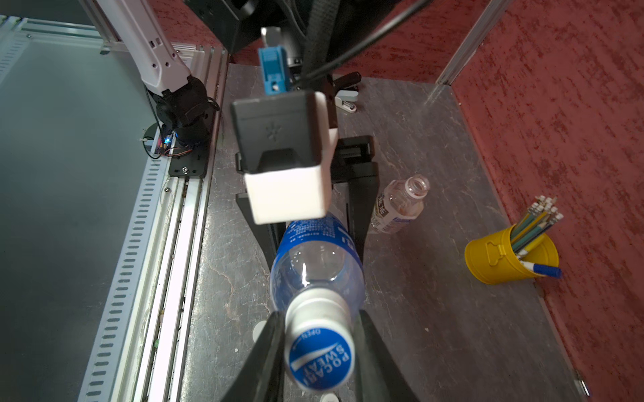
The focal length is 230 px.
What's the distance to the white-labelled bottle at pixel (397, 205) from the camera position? ~32.9 cm
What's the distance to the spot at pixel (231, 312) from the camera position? ~39.4 cm
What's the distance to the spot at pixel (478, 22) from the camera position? ~64.1 cm
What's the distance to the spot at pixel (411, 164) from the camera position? ~59.3 cm
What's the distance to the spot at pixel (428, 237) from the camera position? ~51.3 cm
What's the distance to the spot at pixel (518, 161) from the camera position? ~56.9 cm
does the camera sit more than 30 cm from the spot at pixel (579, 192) yes
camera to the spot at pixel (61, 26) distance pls ~59.9 cm
